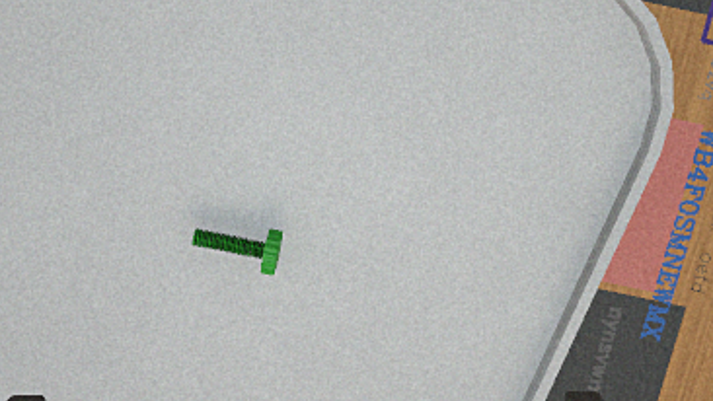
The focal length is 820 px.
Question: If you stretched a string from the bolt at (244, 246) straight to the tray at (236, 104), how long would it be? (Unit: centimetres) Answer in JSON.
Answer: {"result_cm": 4.5}

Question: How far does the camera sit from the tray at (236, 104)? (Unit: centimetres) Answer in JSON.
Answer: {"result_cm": 25.6}

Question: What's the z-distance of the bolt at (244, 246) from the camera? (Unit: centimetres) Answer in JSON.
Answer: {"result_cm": 25.6}

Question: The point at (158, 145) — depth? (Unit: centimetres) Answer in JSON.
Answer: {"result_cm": 26.0}

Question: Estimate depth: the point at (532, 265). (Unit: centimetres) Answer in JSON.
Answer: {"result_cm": 26.5}

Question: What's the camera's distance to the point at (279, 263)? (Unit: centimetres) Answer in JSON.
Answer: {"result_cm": 26.7}

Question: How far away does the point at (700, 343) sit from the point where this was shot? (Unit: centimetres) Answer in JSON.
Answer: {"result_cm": 27.3}

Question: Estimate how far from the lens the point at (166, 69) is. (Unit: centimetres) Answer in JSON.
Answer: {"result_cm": 25.4}

